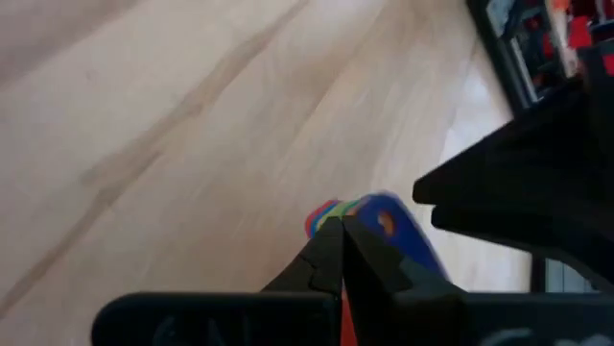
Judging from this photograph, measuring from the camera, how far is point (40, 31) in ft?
0.34

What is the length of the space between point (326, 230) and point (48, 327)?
0.305 ft

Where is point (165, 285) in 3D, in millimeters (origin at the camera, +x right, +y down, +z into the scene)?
(-56, 44, 120)

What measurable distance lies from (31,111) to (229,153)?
0.07 metres

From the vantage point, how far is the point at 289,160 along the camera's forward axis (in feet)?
0.56

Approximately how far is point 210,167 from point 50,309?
0.241 feet

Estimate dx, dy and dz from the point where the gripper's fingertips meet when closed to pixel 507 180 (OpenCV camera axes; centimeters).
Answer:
(6.2, -1.6, 0.2)

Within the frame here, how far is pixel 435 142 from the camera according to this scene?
297 millimetres

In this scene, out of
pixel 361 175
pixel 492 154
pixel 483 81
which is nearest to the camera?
pixel 492 154

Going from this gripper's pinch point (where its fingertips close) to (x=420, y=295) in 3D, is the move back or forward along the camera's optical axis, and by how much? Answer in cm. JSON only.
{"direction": "back", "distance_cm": 5.4}

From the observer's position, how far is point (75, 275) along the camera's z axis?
0.335 ft

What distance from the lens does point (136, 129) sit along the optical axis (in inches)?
4.76

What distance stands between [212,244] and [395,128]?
0.582ft

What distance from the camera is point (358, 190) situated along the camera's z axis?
20.9 cm

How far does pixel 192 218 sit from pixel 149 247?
0.02 meters

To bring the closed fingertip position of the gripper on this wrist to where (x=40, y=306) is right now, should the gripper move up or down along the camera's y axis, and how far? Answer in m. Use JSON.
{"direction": "down", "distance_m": 0.023}

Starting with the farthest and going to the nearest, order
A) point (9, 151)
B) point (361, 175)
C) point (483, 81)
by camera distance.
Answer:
point (483, 81) > point (361, 175) > point (9, 151)

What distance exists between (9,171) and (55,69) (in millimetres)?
38

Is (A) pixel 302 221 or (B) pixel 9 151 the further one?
(A) pixel 302 221

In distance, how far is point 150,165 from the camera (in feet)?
0.40

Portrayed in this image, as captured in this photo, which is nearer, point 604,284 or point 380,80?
point 604,284

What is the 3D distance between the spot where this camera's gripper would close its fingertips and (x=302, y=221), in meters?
0.07

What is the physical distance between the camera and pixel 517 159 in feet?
0.36

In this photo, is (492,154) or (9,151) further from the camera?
(492,154)

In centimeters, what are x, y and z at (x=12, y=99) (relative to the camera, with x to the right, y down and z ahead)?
(-9.5, -2.4, 9.8)

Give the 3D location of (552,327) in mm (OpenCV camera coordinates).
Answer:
(27, 17, 34)

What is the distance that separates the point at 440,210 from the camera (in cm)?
15.4
